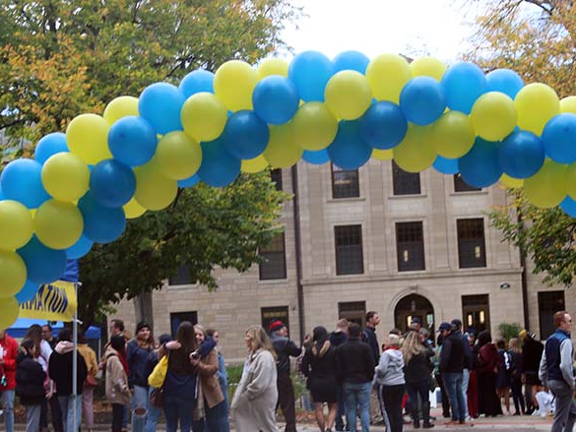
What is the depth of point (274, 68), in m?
7.17
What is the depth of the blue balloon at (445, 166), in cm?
758.2
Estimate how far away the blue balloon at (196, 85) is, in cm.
720.3
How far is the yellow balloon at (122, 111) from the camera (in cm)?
727.7
